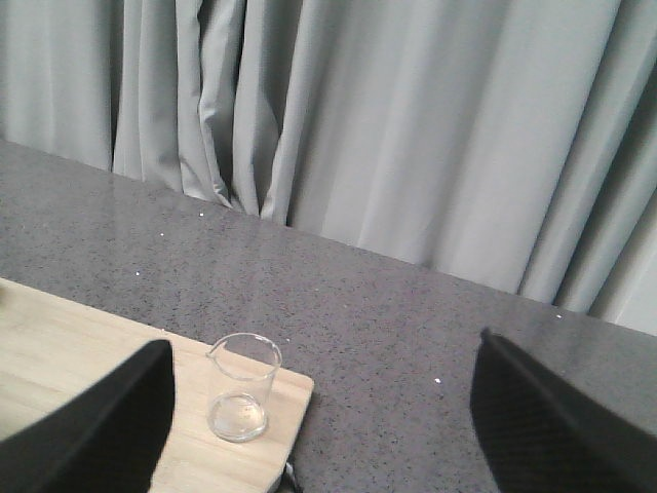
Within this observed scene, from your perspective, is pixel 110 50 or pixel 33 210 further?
pixel 110 50

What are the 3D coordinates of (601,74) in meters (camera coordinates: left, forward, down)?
(-0.312, 0.589, -0.187)

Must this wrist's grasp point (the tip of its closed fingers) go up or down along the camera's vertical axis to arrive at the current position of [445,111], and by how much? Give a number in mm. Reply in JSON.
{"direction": "up", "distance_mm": 191}

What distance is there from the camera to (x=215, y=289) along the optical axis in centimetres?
55.9

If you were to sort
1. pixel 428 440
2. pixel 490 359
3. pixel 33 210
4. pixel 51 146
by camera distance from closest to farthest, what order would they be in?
pixel 490 359, pixel 428 440, pixel 33 210, pixel 51 146

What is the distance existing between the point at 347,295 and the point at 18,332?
13.21 inches

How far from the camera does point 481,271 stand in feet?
2.326

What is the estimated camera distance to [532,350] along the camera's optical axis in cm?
58.5

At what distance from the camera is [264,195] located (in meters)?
0.753

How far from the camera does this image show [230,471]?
33.7 centimetres

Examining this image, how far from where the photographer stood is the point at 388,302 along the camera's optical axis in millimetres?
613

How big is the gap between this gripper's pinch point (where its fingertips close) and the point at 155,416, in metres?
0.040

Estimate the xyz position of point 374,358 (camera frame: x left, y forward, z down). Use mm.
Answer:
(-42, 508, 124)

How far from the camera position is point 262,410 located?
38.6cm

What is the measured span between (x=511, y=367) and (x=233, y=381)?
0.955 ft

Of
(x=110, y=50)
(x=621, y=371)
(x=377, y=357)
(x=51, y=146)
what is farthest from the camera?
(x=51, y=146)

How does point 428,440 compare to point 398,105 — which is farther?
point 398,105

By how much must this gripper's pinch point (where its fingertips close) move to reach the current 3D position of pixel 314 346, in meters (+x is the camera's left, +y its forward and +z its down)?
(0.018, 0.388, 0.079)

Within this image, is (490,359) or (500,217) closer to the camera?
(490,359)

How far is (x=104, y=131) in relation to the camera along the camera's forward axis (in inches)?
30.30

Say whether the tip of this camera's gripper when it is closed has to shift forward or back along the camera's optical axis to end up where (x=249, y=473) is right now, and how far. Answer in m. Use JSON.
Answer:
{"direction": "forward", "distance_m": 0.221}

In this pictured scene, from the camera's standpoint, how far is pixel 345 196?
73.7cm

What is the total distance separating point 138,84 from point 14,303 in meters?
0.378

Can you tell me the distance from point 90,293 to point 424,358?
0.345m

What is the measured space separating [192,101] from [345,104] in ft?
0.691

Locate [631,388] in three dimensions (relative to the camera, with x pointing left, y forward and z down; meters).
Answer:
(-0.330, 0.559, 0.168)

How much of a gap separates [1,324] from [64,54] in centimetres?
47.1
